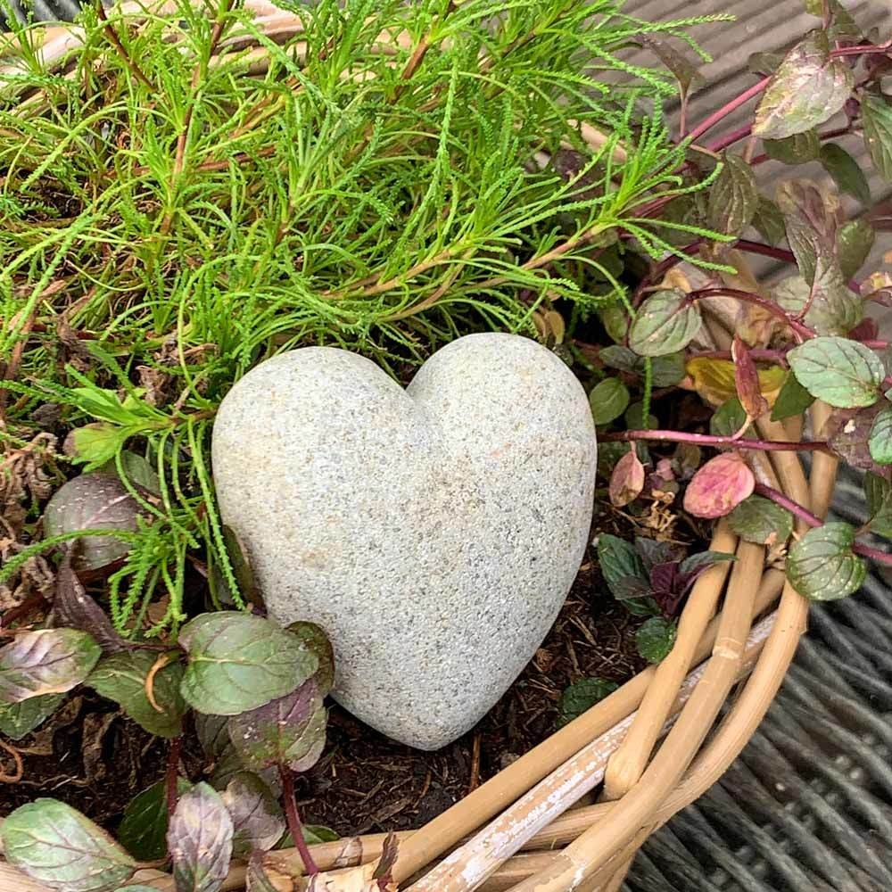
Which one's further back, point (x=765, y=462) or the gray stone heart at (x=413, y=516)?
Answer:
Point (x=765, y=462) sits farther back.
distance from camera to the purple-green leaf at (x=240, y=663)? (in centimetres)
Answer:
Maybe 36 centimetres.
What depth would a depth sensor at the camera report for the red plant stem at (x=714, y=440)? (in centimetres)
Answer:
Its depth is about 45 centimetres.
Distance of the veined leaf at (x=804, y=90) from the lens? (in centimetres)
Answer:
Roughly 42 centimetres from the viewpoint.
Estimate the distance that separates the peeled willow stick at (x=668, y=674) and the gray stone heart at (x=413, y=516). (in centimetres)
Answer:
My estimate is 8 centimetres.
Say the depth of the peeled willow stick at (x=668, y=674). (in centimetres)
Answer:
The camera is 41 centimetres from the peeled willow stick at (x=668, y=674).
